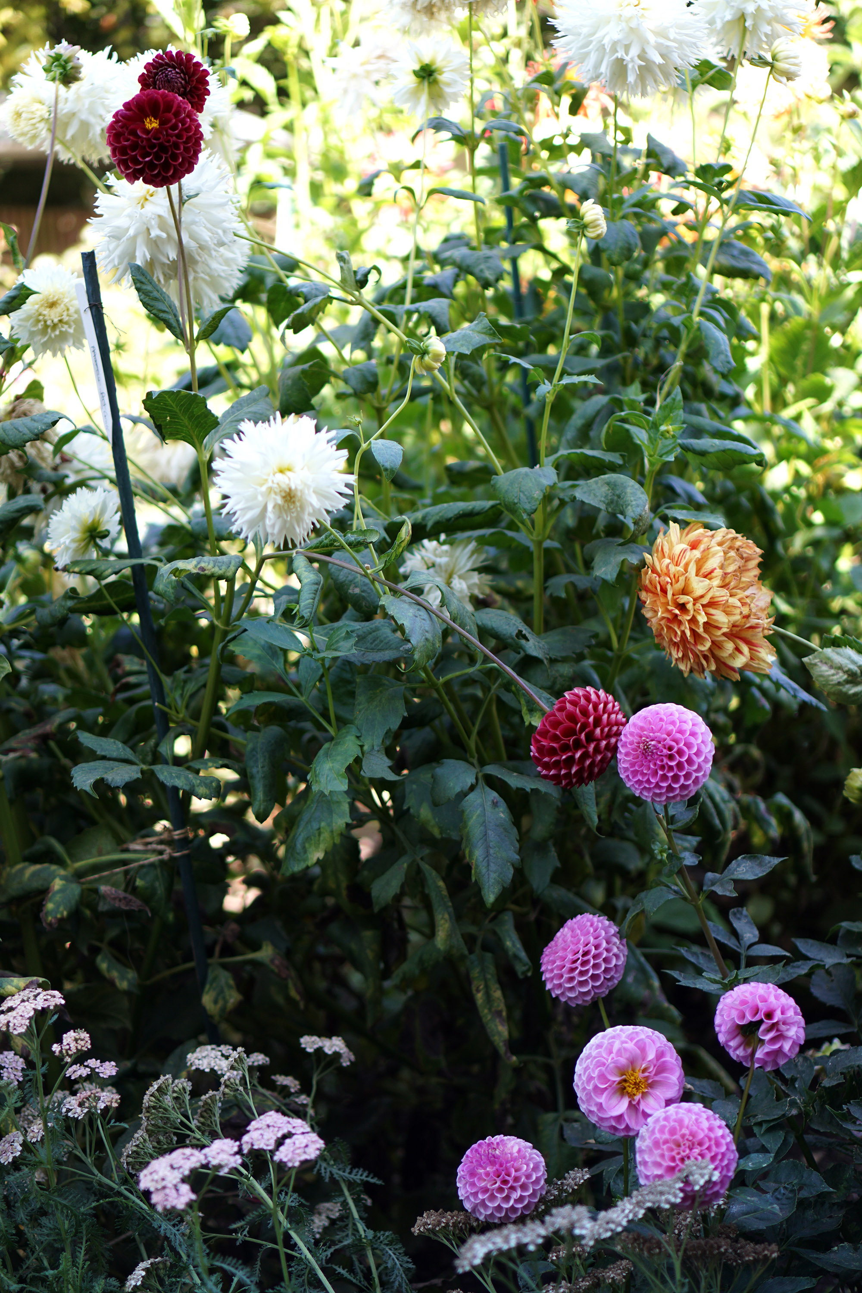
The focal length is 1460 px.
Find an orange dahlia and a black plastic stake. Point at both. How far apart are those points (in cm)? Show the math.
Orange dahlia: at (708, 601), depth ≈ 81.8 cm
Black plastic stake: at (146, 619), depth ≈ 93.7 cm
Gap across the image ≈ 33.9 cm
Depth gap = 93.7 − 81.8 = 11.9 cm
Distance = √(gap across the image² + depth gap²) = √(33.9² + 11.9²) = 35.9 cm
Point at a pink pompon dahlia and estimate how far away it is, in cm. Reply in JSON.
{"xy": [627, 1077], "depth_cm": 74.6}
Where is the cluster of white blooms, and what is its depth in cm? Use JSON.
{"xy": [584, 1219], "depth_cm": 66.8}
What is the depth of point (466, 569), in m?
0.992
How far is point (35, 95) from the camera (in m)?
0.967
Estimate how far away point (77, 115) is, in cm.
96.5
